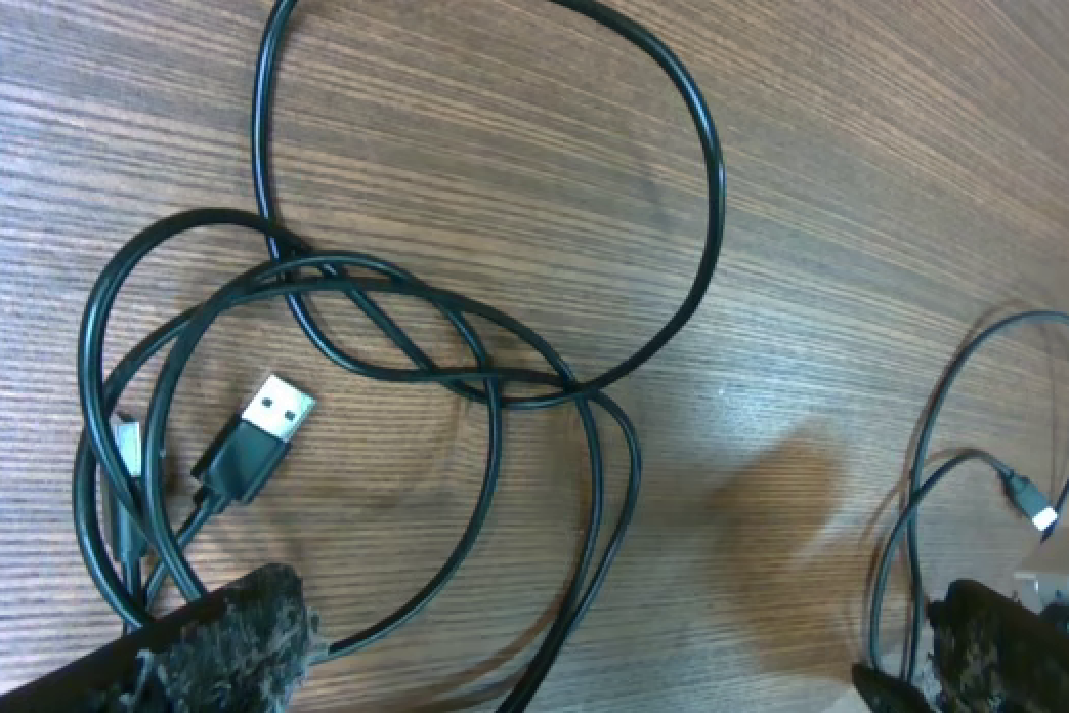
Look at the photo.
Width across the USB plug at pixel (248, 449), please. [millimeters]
Something like 15 millimeters.
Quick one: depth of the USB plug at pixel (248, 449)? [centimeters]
I'd say 15.7 centimeters.
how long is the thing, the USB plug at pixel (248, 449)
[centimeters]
About 3.3 centimeters.
